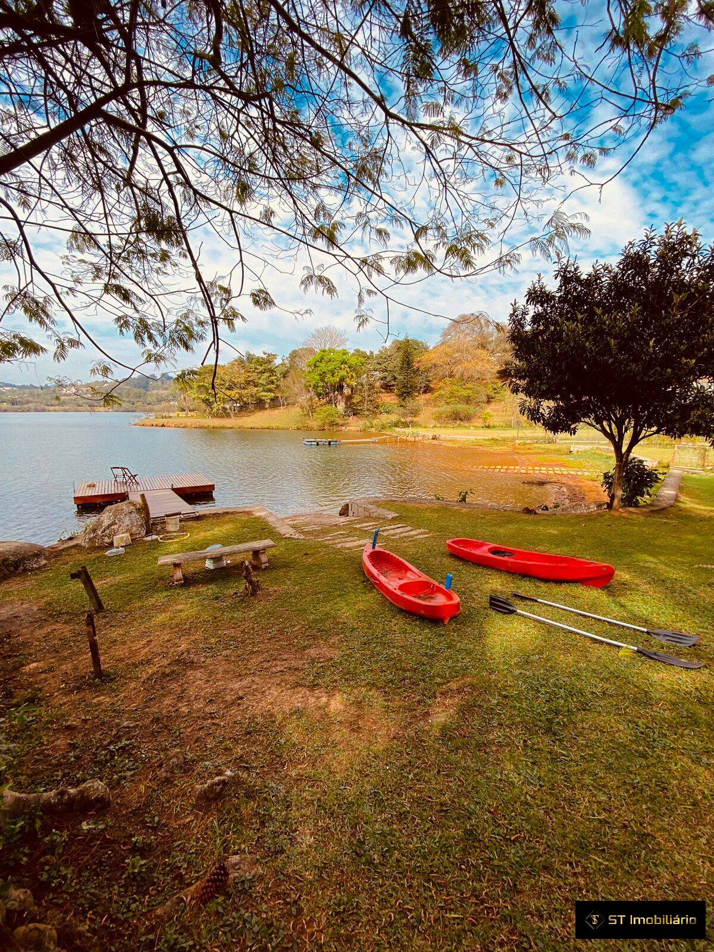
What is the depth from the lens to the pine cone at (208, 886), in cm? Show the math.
Opposite edges: (227, 868), (194, 902)
True size parallel to the image plane ≈ 25.7 cm
Apparent size = sqrt((227 - 194)^2 + (902 - 868)^2) = 47 px
Focal length ≈ 360 px
Depth = focal length * true size / apparent size = 360 * 25.7 / 47 = 196.9 cm
